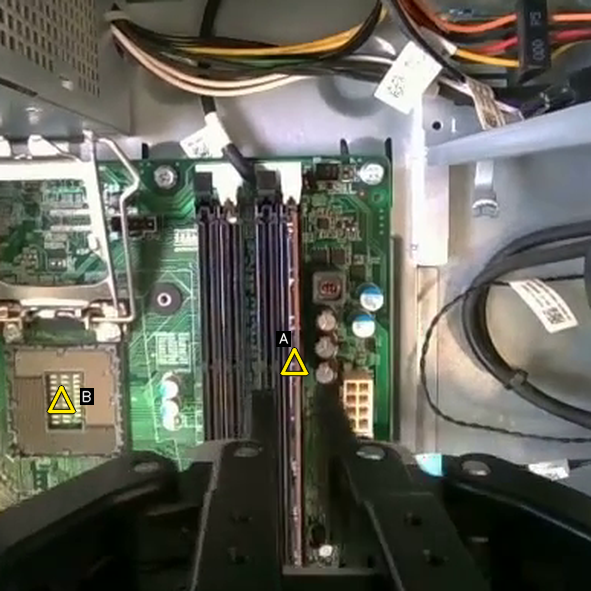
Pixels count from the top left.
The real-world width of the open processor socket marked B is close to 0.04 meters.
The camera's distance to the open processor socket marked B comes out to 0.22 meters.
